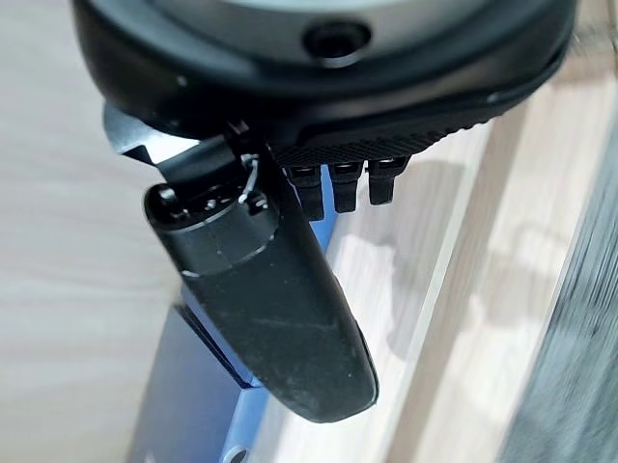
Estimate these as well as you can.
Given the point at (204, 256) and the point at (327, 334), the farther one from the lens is the point at (327, 334).
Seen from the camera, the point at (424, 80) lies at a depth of 1.8 inches.
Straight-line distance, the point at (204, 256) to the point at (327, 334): 1.7 inches.
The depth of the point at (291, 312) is 3.0 inches.
